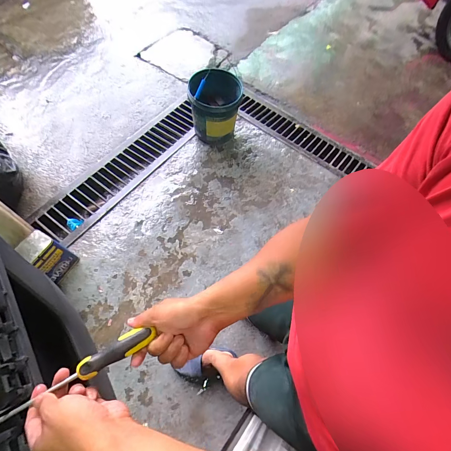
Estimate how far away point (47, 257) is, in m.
1.130
